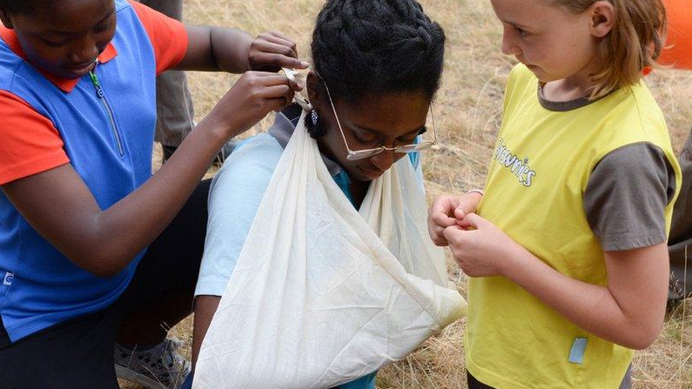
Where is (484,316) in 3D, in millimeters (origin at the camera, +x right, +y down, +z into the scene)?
(291, 256, 1749)

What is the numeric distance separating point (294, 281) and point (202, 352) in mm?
246

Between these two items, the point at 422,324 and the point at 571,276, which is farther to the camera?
the point at 422,324

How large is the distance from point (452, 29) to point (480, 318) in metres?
3.36

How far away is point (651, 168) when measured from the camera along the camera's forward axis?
1.40 m

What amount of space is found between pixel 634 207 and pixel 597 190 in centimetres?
7

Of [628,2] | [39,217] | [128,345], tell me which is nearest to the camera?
[628,2]

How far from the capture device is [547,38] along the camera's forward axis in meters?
1.47

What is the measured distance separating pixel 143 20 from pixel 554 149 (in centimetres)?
114

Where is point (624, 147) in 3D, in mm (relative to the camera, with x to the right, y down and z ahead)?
(473, -80, 1408)

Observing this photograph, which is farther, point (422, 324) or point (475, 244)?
point (422, 324)

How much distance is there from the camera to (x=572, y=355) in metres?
1.63

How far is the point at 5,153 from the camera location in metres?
1.69

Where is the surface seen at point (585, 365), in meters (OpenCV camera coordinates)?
(0.47, 0.34, 1.64)

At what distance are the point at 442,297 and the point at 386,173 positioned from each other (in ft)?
1.03

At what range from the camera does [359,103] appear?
1.79 metres

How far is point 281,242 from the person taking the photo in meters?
1.77

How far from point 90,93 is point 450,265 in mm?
1536

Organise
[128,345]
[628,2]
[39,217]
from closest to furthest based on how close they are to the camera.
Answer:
[628,2] → [39,217] → [128,345]

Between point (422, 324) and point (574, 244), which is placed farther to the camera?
point (422, 324)

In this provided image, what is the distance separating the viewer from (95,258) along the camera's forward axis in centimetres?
174

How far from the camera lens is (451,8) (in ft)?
16.7

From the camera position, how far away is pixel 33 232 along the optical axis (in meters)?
1.90
